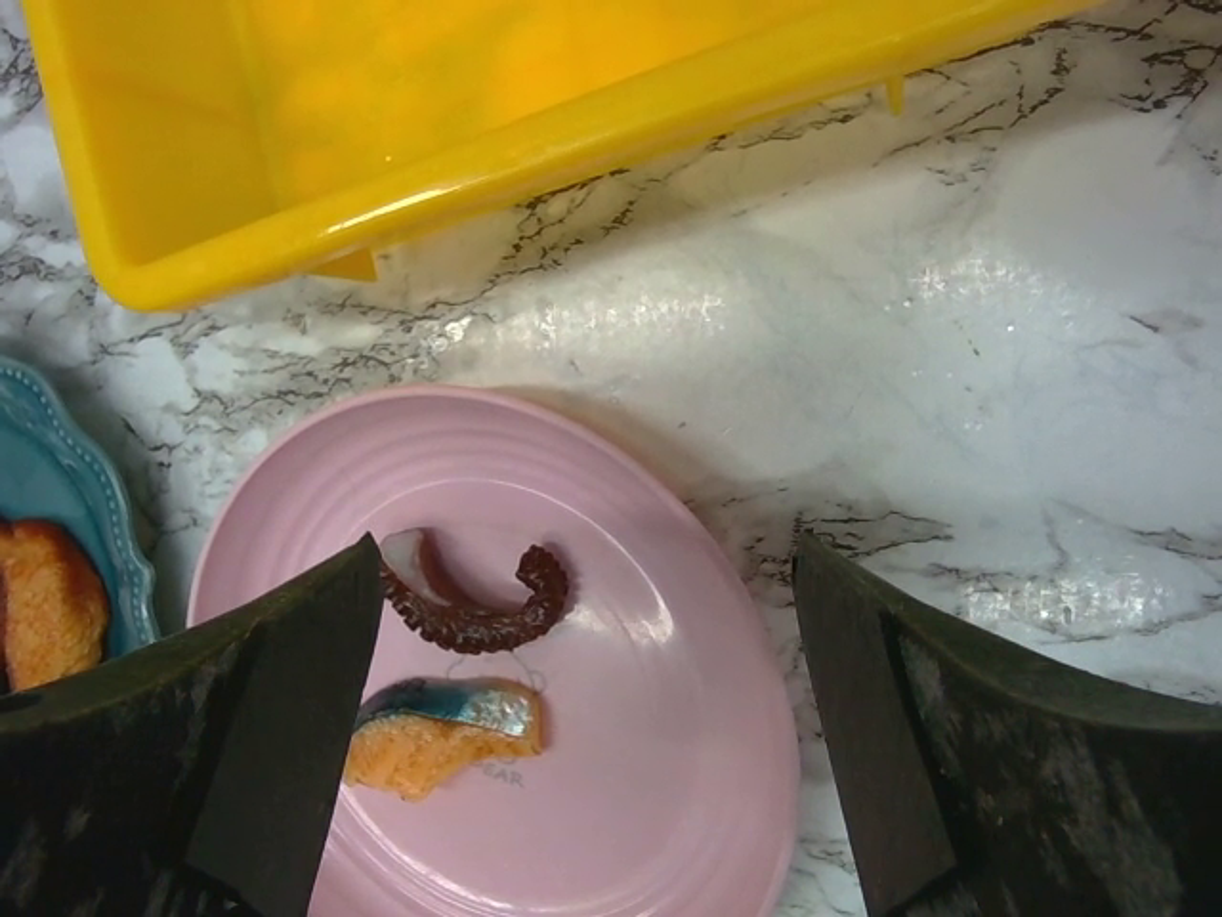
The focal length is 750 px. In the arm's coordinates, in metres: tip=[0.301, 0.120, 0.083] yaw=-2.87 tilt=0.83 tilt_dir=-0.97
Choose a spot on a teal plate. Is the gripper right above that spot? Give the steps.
Teal plate: pixel (58, 478)
Where the gripper would land: (663, 517)
Error right in the image ≈ -0.239 m
Error up in the image ≈ 0.003 m
Image right, in the arm's axes = (cos(yaw), sin(yaw)) = (cos(-2.87), sin(-2.87)) = (-0.963, -0.268)
Image up, in the arm's axes = (-sin(yaw), cos(yaw)) = (0.268, -0.963)
Move = error right * image right + error up * image up = -0.239 * (-0.963, -0.268) + 0.003 * (0.268, -0.963) = (0.231, 0.061) m
Target = tip + move = (0.301, 0.120) + (0.231, 0.061) = (0.532, 0.181) m
Length of the move = sqrt(0.231^2 + 0.061^2) = 0.239 m
Lined up (within 0.02 m)? 0.239 >= 0.02, so no
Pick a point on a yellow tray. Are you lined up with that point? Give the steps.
Yellow tray: pixel (252, 142)
Where the gripper would land: (663, 517)
Error right in the image ≈ -0.135 m
Error up in the image ≈ 0.114 m
Image right, in the arm's axes = (cos(yaw), sin(yaw)) = (cos(-2.87), sin(-2.87)) = (-0.963, -0.268)
Image up, in the arm's axes = (-sin(yaw), cos(yaw)) = (0.268, -0.963)
Move = error right * image right + error up * image up = -0.135 * (-0.963, -0.268) + 0.114 * (0.268, -0.963) = (0.161, -0.074) m
Target = tip + move = (0.301, 0.120) + (0.161, -0.074) = (0.462, 0.046) m
Length of the move = sqrt(0.161^2 + (-0.074)^2) = 0.177 m
Lined up (within 0.02 m)? 0.177 >= 0.02, so no
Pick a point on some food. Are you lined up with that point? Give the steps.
Food: pixel (426, 726)
Where the gripper would land: (663, 517)
Error right in the image ≈ -0.079 m
Error up in the image ≈ -0.070 m
Image right, in the arm's axes = (cos(yaw), sin(yaw)) = (cos(-2.87), sin(-2.87)) = (-0.963, -0.268)
Image up, in the arm's axes = (-sin(yaw), cos(yaw)) = (0.268, -0.963)
Move = error right * image right + error up * image up = -0.079 * (-0.963, -0.268) + (-0.070) * (0.268, -0.963) = (0.057, 0.089) m
Target = tip + move = (0.301, 0.120) + (0.057, 0.089) = (0.358, 0.209) m
Length of the move = sqrt(0.057^2 + 0.089^2) = 0.106 m
Lined up (within 0.02 m)? 0.106 >= 0.02, so no
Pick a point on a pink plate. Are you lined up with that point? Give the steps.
Pink plate: pixel (655, 810)
Where the gripper would land: (663, 517)
Error right in the image ≈ -0.007 m
Error up in the image ≈ -0.093 m
Image right, in the arm's axes = (cos(yaw), sin(yaw)) = (cos(-2.87), sin(-2.87)) = (-0.963, -0.268)
Image up, in the arm's axes = (-sin(yaw), cos(yaw)) = (0.268, -0.963)
Move = error right * image right + error up * image up = -0.007 * (-0.963, -0.268) + (-0.093) * (0.268, -0.963) = (-0.018, 0.091) m
Target = tip + move = (0.301, 0.120) + (-0.018, 0.091) = (0.283, 0.211) m
Length of the move = sqrt((-0.018)^2 + 0.091^2) = 0.093 m
Lined up (within 0.02 m)? 0.093 >= 0.02, so no
